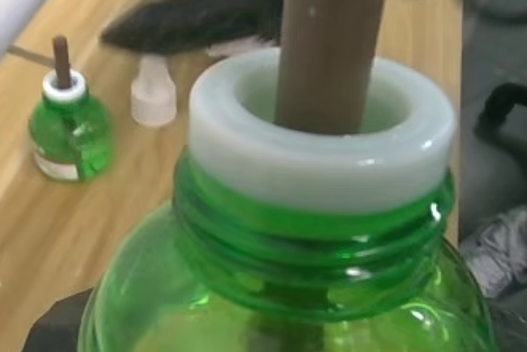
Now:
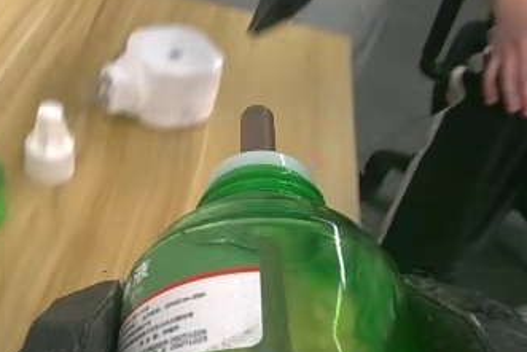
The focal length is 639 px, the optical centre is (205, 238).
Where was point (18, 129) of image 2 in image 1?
[125, 76]
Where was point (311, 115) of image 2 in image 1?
[412, 52]
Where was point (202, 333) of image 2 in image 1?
moved
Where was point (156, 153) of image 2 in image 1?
hidden
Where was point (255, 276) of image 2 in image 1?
moved
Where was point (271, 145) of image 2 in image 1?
moved
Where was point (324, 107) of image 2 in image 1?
[426, 43]
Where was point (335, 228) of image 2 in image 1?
moved
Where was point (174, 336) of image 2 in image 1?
moved
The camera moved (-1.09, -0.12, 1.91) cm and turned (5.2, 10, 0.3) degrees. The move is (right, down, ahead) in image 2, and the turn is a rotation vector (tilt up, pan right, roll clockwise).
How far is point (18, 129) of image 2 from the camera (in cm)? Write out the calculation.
Same point in image 1: (125, 76)
Lens distortion: small
Corrected for the turn = (125, 76) rotated by (-5.2, -10, -0.3) degrees = (10, 132)
Parallax in x = 10 - 18 = -8 px, too small to triangulate
Estimated depth ≈ 37.7 cm
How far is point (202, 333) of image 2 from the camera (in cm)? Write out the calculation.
Same point in image 1: it moved, so can't triangulate
Estimated depth ≈ 7.3 cm
